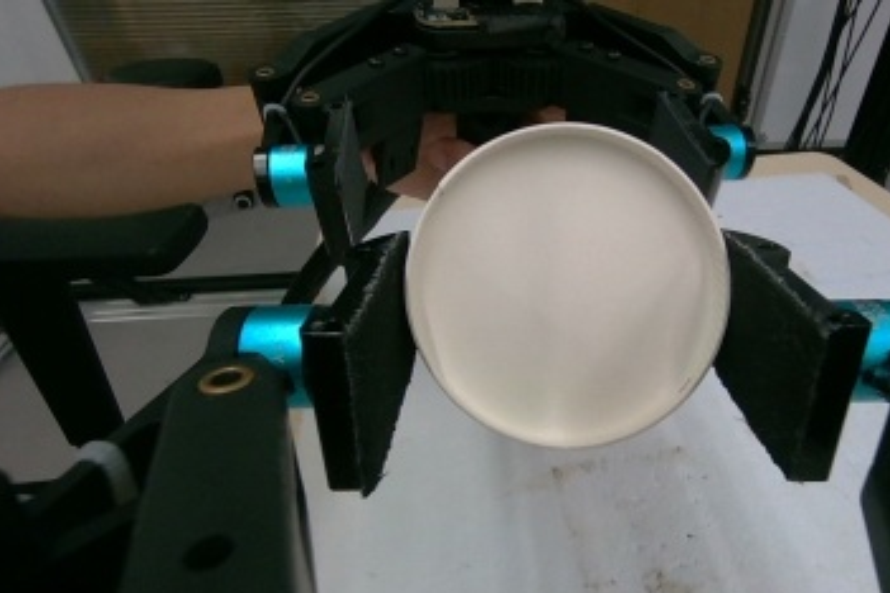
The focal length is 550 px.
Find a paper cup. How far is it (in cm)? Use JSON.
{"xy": [566, 282], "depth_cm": 9.7}
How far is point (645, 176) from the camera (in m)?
0.095
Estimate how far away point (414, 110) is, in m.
0.175
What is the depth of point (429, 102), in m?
0.179
